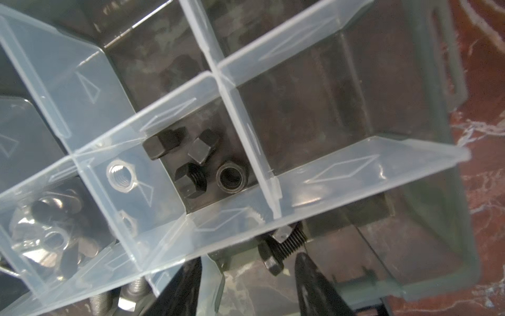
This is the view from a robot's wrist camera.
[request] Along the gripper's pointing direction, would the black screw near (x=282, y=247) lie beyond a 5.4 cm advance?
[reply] Nope.
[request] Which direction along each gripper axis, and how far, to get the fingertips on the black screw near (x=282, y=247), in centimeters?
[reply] right by 2.4, down by 2.1 and forward by 2.4
